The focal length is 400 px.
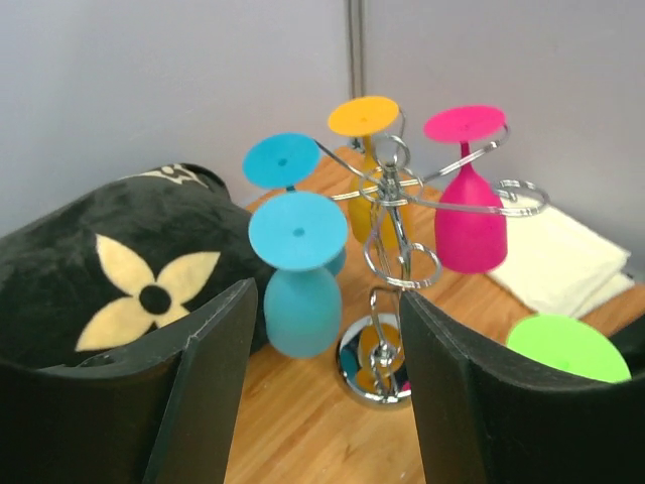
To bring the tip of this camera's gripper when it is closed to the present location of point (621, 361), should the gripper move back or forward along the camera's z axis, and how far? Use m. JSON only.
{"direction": "forward", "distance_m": 0.107}

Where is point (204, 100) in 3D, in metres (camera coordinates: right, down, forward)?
(-0.220, -0.256, 0.692)

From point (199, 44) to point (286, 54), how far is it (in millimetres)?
186

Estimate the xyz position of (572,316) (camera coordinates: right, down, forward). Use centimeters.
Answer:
(37.0, 10.7, 59.1)

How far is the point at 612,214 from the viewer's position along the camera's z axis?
663mm

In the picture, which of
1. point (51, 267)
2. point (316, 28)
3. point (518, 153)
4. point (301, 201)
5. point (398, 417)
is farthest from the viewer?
point (316, 28)

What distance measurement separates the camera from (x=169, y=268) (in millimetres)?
449

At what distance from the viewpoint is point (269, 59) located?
0.74m

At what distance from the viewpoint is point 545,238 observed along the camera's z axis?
68.2 centimetres

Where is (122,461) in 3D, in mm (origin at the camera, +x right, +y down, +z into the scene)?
(-33, 34, 62)

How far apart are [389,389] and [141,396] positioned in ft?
1.68

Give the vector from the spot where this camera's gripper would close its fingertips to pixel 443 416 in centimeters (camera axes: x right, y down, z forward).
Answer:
(2.7, 2.1, -5.9)

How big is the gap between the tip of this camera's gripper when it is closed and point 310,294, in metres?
0.20

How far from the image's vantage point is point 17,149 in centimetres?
53.4

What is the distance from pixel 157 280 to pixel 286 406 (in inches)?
9.90

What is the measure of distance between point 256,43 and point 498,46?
419mm

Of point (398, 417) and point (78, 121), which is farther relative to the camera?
point (78, 121)

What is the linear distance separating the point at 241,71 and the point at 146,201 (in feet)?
1.14

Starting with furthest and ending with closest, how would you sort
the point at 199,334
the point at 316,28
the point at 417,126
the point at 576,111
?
the point at 417,126, the point at 316,28, the point at 576,111, the point at 199,334

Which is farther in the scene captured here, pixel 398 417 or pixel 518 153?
pixel 518 153

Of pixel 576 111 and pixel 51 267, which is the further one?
pixel 576 111

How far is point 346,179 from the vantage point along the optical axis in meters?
0.90

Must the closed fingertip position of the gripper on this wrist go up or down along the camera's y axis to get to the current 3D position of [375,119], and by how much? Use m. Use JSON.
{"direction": "up", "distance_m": 0.148}

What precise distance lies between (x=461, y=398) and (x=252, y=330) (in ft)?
0.28

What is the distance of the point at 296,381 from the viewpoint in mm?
571

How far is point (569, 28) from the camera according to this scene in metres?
0.56

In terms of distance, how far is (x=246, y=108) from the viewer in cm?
76.1
